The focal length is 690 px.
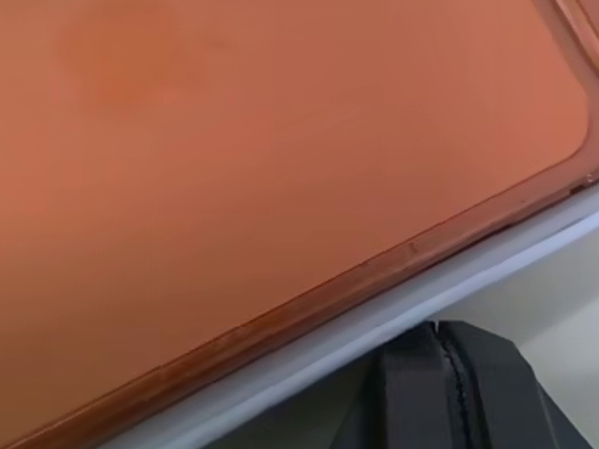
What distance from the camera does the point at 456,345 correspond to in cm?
7.7

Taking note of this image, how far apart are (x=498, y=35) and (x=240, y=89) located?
0.036 metres

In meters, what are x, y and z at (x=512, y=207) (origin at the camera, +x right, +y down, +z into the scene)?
(0.027, -0.002, 0.086)

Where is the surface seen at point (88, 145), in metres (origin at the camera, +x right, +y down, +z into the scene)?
(-0.024, -0.009, 0.084)

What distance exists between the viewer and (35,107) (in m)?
0.085

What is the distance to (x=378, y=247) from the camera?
3.24 inches

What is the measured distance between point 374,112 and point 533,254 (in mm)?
28

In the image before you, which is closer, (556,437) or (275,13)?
(556,437)

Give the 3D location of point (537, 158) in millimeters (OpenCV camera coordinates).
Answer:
(31, -9, 88)

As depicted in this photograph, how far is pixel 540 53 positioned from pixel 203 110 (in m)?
0.046

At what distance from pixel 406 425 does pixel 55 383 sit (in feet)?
0.124

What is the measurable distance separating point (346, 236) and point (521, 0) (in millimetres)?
43

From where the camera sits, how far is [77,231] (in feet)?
0.265

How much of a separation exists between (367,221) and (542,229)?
0.078 feet

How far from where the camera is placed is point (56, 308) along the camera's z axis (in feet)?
0.256

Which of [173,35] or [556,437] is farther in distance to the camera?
[173,35]

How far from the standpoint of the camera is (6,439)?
7.3 cm

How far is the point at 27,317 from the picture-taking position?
7.8 cm

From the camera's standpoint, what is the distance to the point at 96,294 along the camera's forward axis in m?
0.079

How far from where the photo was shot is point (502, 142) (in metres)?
0.088
